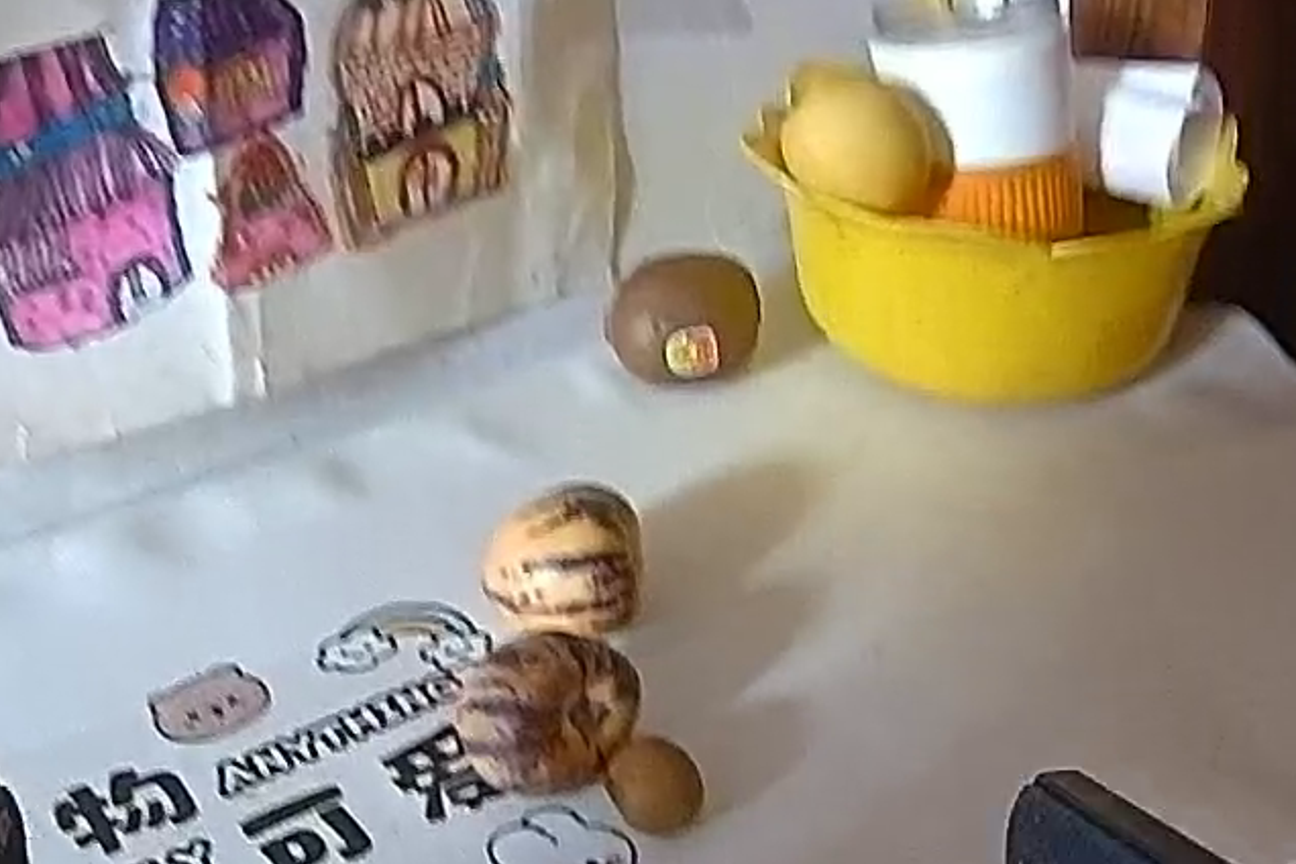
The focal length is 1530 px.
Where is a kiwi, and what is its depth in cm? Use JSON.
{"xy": [687, 320], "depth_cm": 62.9}
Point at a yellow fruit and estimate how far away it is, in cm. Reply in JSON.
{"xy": [860, 141], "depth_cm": 55.5}
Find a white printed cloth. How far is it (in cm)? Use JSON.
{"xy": [1009, 565], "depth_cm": 52.5}
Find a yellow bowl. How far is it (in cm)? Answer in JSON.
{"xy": [989, 290], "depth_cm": 56.0}
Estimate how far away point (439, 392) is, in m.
0.648
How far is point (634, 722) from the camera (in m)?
0.441
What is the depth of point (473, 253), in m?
0.630
